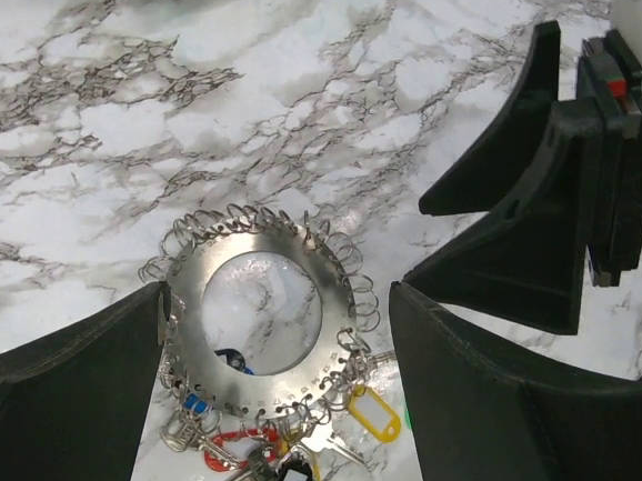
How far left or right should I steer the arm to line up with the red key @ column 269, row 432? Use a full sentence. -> Measured sideways from the fingers, the position of the red key @ column 269, row 432 is 1.1cm to the left.
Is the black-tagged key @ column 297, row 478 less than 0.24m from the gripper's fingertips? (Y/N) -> Y.
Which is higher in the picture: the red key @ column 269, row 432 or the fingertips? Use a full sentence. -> The fingertips are higher in the picture.
